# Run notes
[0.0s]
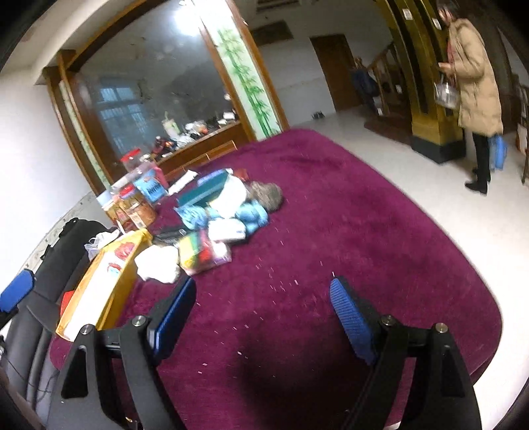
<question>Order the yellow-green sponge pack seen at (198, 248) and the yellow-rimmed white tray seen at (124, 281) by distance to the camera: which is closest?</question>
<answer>the yellow-green sponge pack</answer>
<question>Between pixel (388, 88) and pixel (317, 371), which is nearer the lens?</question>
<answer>pixel (317, 371)</answer>
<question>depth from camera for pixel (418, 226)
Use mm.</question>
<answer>200 mm</answer>
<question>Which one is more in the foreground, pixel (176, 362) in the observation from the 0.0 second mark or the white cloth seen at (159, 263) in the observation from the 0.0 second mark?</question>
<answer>pixel (176, 362) in the observation from the 0.0 second mark</answer>
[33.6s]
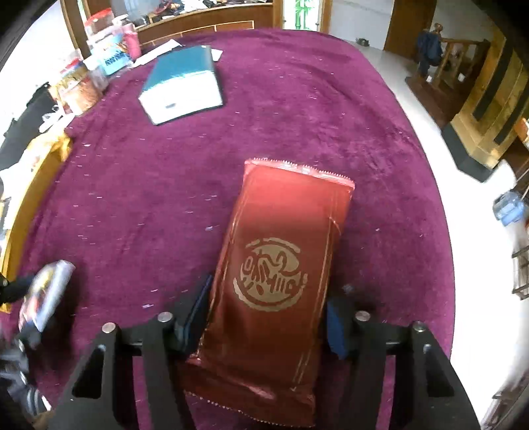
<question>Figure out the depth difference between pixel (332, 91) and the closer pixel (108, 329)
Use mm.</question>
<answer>170 mm</answer>
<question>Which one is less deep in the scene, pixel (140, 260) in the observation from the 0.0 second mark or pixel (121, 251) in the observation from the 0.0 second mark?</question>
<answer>pixel (140, 260) in the observation from the 0.0 second mark</answer>
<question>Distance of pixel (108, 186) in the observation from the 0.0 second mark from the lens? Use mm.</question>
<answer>1485 mm</answer>
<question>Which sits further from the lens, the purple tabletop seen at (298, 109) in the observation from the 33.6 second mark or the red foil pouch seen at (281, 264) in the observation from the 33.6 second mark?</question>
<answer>the purple tabletop</answer>
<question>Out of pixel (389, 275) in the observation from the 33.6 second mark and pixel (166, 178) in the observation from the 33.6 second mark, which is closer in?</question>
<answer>pixel (389, 275) in the observation from the 33.6 second mark</answer>
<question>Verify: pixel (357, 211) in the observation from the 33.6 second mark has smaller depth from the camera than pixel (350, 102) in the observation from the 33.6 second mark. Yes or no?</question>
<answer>yes</answer>
